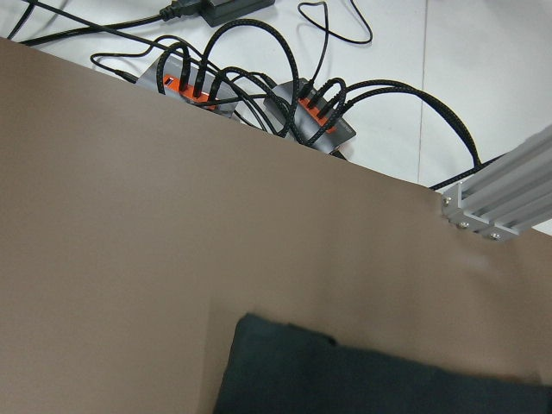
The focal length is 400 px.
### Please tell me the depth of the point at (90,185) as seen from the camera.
about 29.1 centimetres

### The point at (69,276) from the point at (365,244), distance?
about 22.4 centimetres

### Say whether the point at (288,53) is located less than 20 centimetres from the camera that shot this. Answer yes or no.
no

